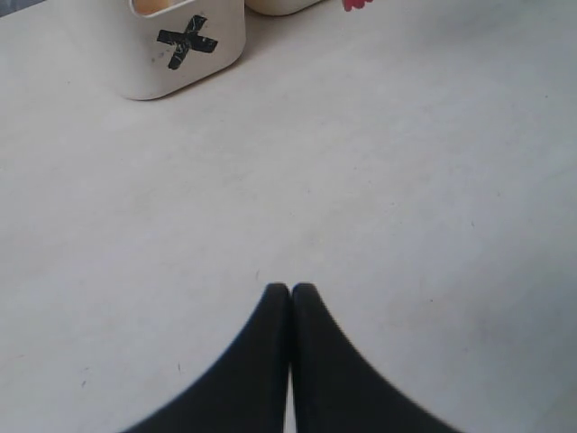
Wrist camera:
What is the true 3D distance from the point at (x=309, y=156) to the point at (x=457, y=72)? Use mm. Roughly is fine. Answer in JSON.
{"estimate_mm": 191}

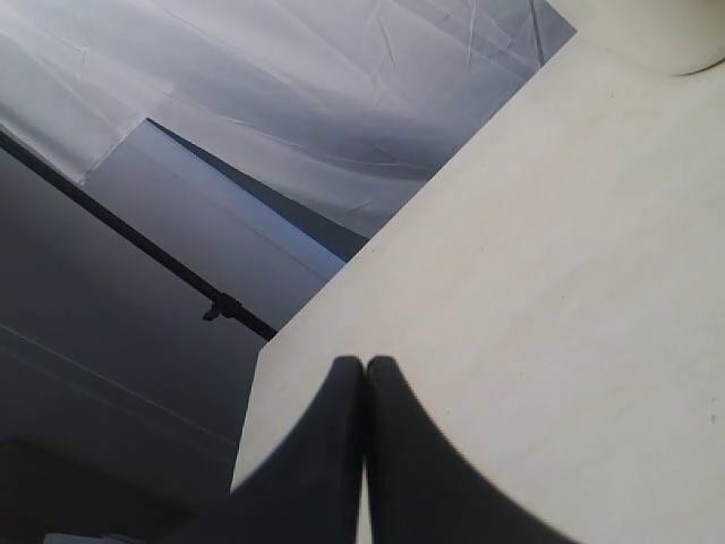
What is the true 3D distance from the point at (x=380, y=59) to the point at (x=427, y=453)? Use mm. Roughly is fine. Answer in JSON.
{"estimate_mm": 770}

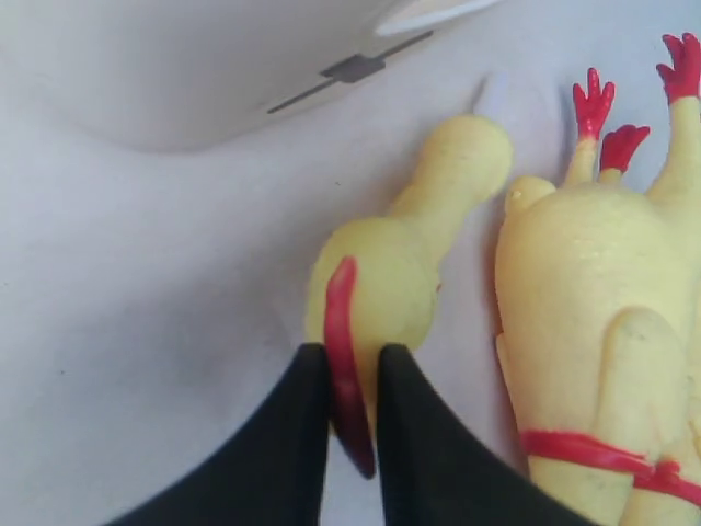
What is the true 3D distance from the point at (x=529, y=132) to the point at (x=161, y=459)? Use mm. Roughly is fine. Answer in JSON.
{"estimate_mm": 277}

